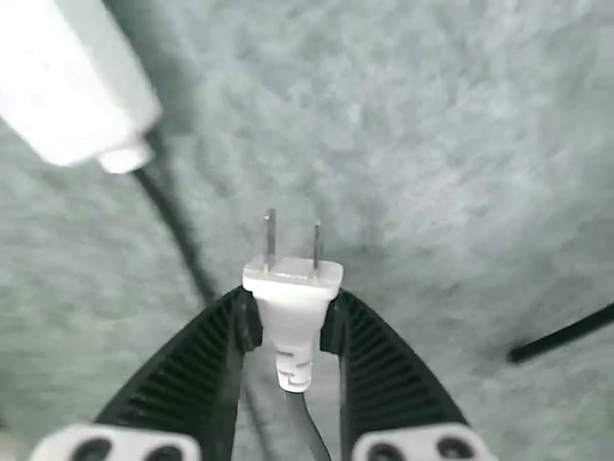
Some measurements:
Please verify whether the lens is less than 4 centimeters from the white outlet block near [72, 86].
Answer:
No
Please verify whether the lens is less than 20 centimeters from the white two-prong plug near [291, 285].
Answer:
Yes
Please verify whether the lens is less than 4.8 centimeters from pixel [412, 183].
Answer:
No
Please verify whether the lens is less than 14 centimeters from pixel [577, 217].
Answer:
Yes
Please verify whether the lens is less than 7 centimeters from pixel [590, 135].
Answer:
No
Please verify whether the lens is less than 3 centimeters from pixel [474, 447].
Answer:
No
